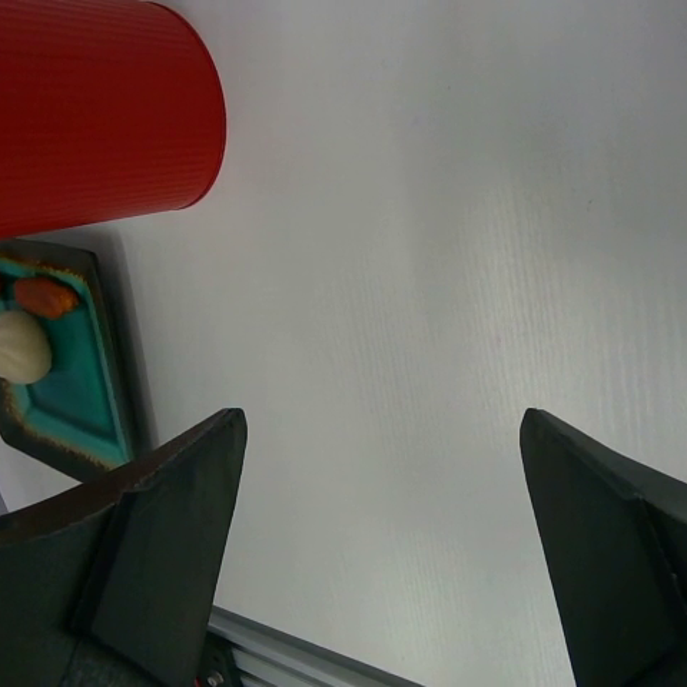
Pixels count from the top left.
Question: With col = 1 - int(2 * x / width), which index would the tray seen at (72, 418) get, column 0 or column 1? Return JSON.
Answer: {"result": "column 1"}

Question: If the image were flipped top to bottom before planning, on which side, right or left, would the tray seen at (72, 418) appear? Return JSON.
Answer: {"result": "left"}

Question: Hand placement for shoving the cream-white ball seen at (15, 347) toward the gripper: left or right side of it, from the camera's view? Return JSON.
Answer: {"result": "left"}

